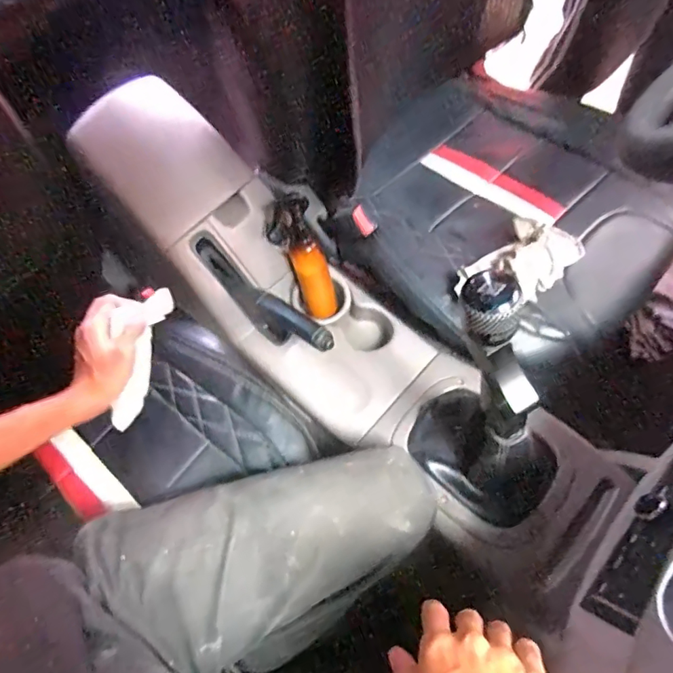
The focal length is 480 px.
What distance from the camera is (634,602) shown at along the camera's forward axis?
338 millimetres

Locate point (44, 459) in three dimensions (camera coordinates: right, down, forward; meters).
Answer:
(-0.364, 0.154, 0.600)

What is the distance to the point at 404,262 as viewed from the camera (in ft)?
2.32

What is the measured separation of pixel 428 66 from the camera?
2.804 ft

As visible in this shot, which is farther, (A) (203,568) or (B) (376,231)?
(B) (376,231)

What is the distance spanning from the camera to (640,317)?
36.43 inches

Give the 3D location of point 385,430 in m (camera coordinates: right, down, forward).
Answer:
(0.067, 0.129, 0.659)

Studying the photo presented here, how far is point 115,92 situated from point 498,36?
0.60 meters

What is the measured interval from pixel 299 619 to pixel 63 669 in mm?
223

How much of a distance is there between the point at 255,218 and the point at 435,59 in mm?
453

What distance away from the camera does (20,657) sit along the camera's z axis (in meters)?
0.40

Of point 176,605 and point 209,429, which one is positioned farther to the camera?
point 209,429

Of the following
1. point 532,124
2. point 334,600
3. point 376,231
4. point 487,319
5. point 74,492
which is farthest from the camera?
point 532,124

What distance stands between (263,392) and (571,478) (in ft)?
1.30

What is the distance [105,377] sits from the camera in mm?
546

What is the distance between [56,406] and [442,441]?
443 millimetres

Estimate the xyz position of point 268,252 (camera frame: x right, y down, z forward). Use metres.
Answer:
(-0.101, -0.126, 0.715)

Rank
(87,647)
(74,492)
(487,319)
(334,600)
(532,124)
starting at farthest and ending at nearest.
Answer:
(532,124) > (74,492) > (334,600) > (87,647) > (487,319)

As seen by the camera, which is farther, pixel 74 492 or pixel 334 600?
pixel 74 492

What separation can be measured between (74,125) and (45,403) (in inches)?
14.78

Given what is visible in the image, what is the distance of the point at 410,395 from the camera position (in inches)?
26.57

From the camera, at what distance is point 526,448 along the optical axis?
0.59 meters

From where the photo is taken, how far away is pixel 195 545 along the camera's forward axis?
0.47 metres
